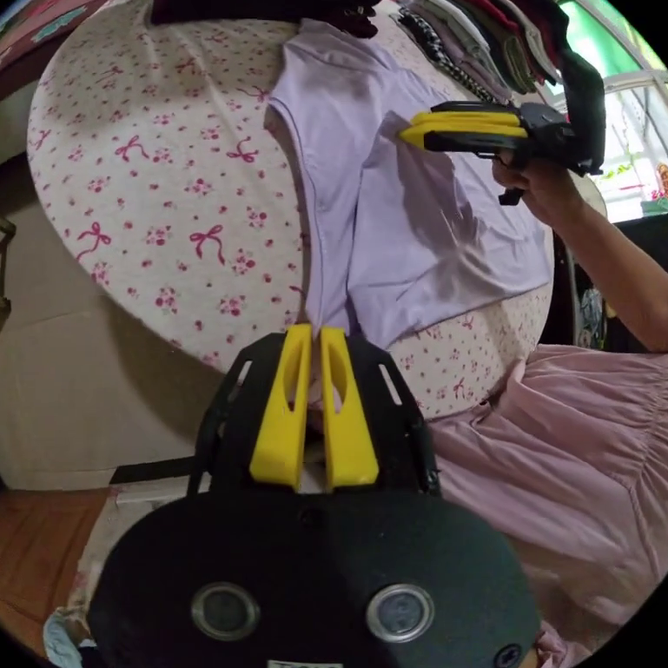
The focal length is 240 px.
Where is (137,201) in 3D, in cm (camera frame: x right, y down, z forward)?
(-16.2, -11.0, 14.3)

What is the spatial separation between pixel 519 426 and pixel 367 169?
0.408 metres

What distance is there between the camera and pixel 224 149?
6.85 inches

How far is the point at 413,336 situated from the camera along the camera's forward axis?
0.908 ft

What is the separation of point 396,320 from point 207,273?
0.189 m

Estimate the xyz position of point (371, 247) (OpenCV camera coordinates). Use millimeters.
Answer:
(40, -91, 246)

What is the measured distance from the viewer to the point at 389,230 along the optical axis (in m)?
0.258

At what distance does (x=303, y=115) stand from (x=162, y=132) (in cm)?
15.1

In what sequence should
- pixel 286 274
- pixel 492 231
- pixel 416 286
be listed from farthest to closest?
pixel 492 231
pixel 416 286
pixel 286 274

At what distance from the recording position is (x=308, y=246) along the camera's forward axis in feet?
0.716

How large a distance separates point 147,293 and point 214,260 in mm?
61

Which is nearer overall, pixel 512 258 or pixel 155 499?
pixel 512 258

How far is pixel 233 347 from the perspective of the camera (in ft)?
0.613

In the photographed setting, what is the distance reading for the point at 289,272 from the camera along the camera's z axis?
8.16 inches

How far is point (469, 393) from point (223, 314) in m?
0.354

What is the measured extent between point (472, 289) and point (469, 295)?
1.5 cm

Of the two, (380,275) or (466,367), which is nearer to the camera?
(380,275)

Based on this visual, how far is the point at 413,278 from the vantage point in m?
0.269

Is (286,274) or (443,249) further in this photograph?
(443,249)

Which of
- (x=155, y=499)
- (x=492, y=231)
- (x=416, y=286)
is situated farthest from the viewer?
(x=155, y=499)

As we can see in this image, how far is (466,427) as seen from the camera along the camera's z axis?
1.056 ft

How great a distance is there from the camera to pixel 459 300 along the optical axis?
12.32 inches

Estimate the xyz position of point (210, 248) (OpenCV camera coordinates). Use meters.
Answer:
(-0.100, -0.070, 0.176)
